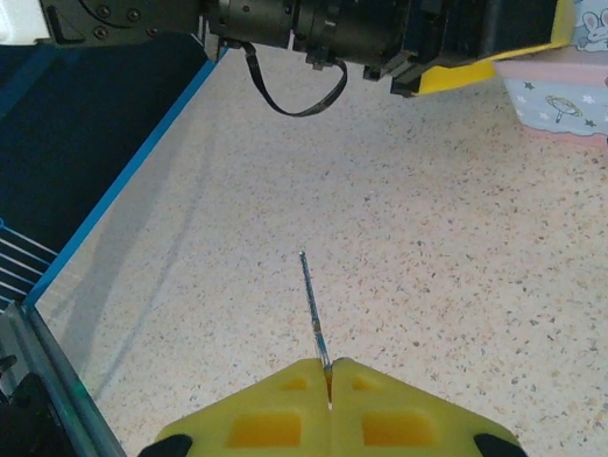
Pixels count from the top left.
In the real scene, point column 5, row 311 and point column 398, row 388 are separated by 31.4 in, point to point.
In the real scene, point column 555, row 178 and point column 273, row 316 are separated by 9.1 in, point to point.
In the real scene, point column 348, row 166 and point column 350, row 141 are separated by 1.3 in, point to point.
When point column 350, row 141 and point column 273, row 316 are compared by camera distance, the farther is point column 350, row 141.
From the lens, point column 5, row 311 is about 28.1 in away.
For point column 348, row 166 versus point column 444, row 15, closer to the camera is point column 444, row 15.
The depth at point column 398, row 388 is 3.1 in.
